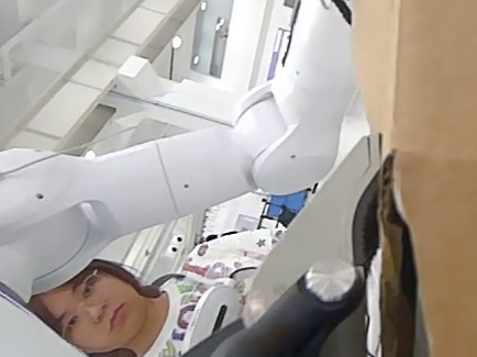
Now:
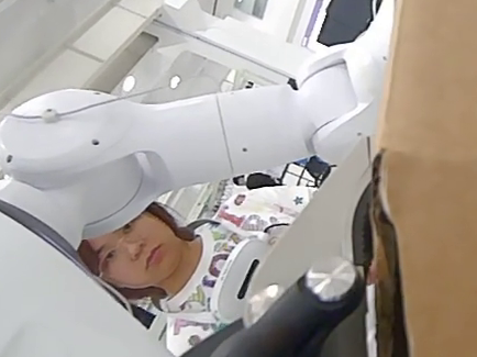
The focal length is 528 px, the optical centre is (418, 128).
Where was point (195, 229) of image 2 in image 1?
[159, 285]
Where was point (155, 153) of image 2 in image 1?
[100, 201]
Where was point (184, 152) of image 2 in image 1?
[127, 197]
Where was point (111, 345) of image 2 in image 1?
out of view
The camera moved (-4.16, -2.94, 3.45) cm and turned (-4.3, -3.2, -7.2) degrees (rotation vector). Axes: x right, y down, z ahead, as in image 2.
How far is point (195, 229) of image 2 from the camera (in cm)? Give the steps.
Match in image 1: (159, 285)
Lens distortion: too large to triangulate
Estimated depth ≈ 102.8 cm
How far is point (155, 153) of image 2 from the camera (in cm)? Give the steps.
Match in image 1: (100, 201)
Lens distortion: too large to triangulate
Estimated depth ≈ 50.6 cm
